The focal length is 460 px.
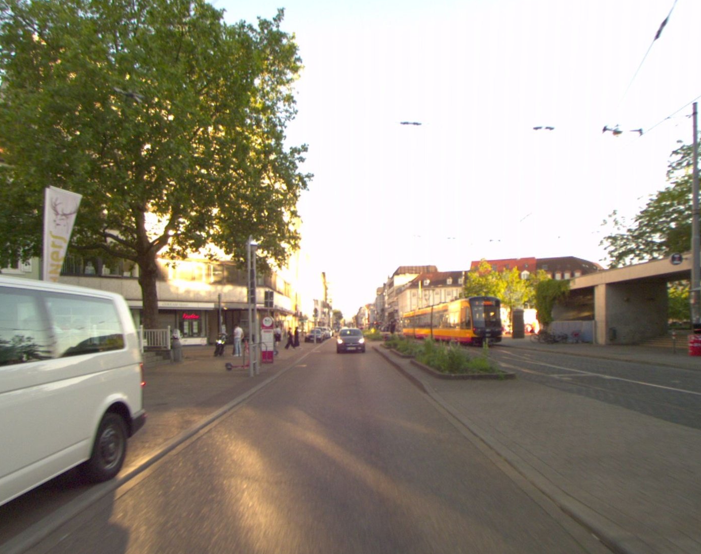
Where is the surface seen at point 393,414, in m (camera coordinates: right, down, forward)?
(0.79, 2.58, 8.36)

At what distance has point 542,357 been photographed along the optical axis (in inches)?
789

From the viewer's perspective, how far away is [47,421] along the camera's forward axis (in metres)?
3.49

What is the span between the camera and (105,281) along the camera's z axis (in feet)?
100

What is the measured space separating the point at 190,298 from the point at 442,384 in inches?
1087

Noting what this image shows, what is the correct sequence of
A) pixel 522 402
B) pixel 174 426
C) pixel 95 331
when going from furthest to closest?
pixel 522 402 > pixel 174 426 > pixel 95 331

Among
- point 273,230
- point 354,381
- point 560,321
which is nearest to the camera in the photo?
point 354,381

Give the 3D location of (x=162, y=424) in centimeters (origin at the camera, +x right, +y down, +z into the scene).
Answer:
(-325, 255, 762)

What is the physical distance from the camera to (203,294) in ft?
116

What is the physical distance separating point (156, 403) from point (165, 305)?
80.6ft

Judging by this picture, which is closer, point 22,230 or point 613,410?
point 613,410

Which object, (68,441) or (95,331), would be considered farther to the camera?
(95,331)

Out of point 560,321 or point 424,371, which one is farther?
point 560,321

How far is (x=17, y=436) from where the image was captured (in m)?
3.16

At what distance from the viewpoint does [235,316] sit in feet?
152

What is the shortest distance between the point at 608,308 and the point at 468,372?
22.3 m

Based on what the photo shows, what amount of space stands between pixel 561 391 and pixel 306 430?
6.14 meters

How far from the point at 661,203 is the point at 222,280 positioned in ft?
113

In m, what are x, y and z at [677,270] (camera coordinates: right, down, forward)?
(16.33, -0.17, 23.61)

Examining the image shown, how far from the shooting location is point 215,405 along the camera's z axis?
376 inches

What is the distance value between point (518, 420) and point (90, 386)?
20.7 feet

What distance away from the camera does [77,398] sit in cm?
395

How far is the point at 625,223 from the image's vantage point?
121ft
